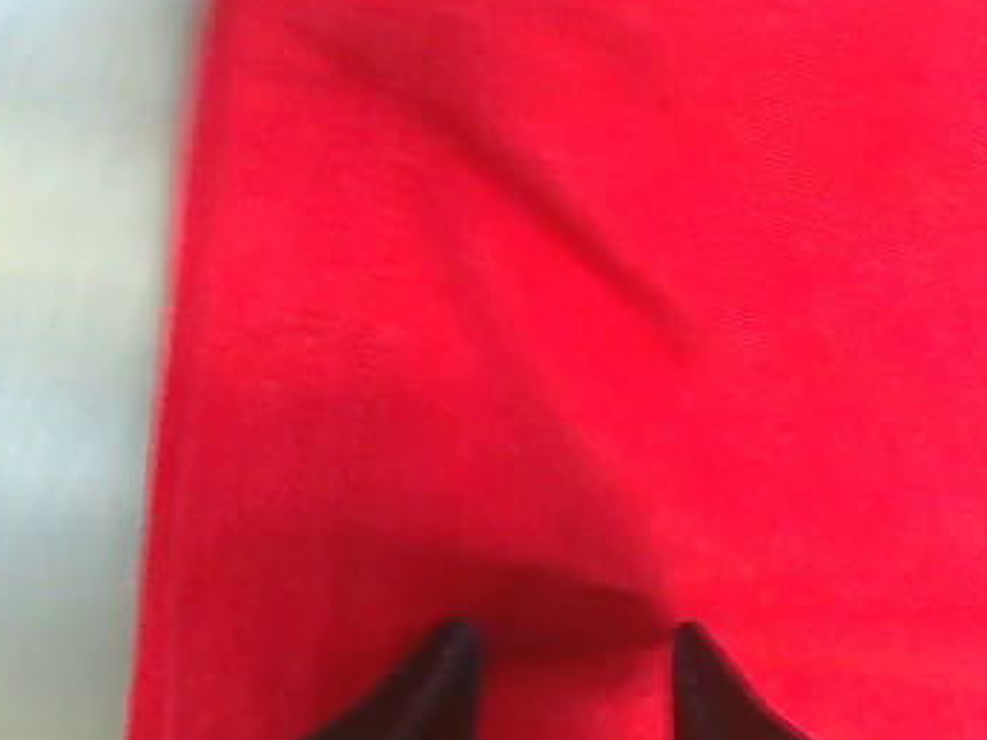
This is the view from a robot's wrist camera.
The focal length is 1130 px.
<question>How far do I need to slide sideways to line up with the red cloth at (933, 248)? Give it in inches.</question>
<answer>Right 2.0 in</answer>
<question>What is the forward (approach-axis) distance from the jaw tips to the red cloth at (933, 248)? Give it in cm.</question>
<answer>4.8 cm</answer>
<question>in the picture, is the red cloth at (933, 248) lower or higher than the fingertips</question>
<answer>Higher</answer>
